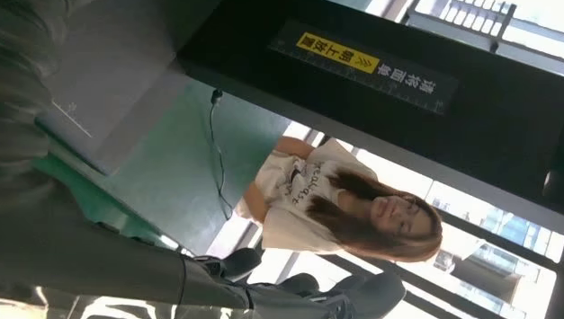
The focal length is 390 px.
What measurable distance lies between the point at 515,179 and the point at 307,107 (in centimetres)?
20.4

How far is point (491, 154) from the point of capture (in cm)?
33.7

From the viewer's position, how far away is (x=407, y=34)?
408 mm

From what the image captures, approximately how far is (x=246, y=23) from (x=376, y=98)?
0.176 m

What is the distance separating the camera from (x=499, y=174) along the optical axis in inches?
12.94

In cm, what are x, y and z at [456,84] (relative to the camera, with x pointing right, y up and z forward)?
(17.2, 7.4, 37.2)

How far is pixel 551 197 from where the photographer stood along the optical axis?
314 millimetres

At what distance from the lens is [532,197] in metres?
0.317

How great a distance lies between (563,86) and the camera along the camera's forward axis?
1.154 ft

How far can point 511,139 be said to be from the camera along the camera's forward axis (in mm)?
339

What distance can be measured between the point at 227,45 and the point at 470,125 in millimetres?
270

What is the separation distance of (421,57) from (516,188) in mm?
160

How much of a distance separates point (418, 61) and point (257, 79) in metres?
0.167

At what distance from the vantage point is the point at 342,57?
41.0 centimetres

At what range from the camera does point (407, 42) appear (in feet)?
1.322

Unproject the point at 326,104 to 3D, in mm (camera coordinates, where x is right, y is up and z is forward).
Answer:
(46, 54, 388)

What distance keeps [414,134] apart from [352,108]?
66mm

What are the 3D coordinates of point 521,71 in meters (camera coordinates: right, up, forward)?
(0.236, 0.087, 0.366)
